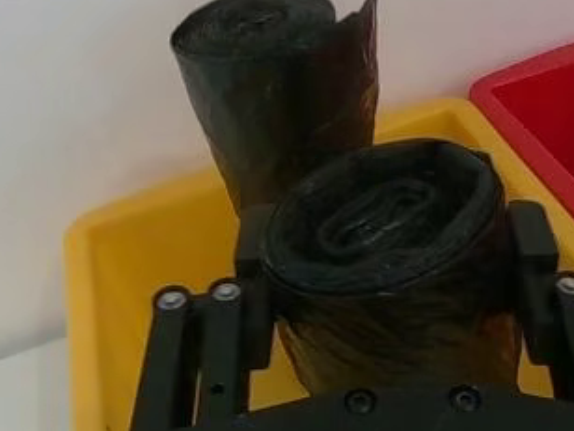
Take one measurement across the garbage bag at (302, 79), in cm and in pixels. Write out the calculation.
Actual size ≈ 5.8 cm
Edges: (198, 116), (376, 54)
Size in the image = sqrt((376 - 198)^2 + (116 - 54)^2) = 188 px
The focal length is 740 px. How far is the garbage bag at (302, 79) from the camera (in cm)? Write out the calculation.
Distance from the camera = focal length * actual size / size in the image = 740 * 5.8 / 188 = 22.8 cm
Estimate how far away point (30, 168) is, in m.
0.30
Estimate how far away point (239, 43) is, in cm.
21.2
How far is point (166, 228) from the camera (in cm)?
32.3
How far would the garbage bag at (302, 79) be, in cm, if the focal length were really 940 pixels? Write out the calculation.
Distance from the camera = focal length * actual size / size in the image = 940 * 5.8 / 188 = 29.0 cm
